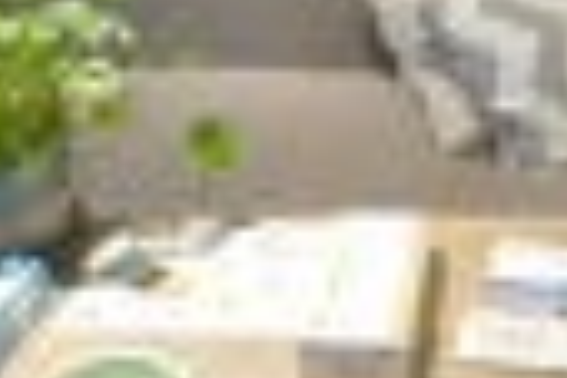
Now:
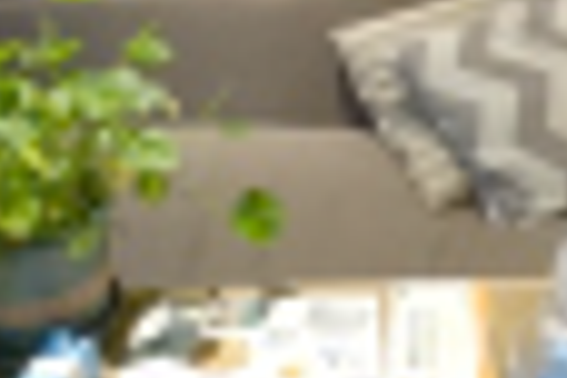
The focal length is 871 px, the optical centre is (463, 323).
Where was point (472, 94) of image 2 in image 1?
[492, 40]
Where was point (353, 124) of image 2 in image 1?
[376, 67]
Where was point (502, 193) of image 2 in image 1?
[520, 142]
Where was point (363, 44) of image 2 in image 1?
out of view
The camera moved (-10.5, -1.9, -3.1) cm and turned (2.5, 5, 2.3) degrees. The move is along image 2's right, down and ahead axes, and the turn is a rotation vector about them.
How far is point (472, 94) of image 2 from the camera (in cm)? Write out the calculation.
Same point in image 1: (492, 40)
Lens distortion: too large to triangulate
Depth ≈ 138.1 cm
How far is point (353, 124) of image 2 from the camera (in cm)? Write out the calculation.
Same point in image 1: (376, 67)
Lens distortion: too large to triangulate
Depth ≈ 165.5 cm
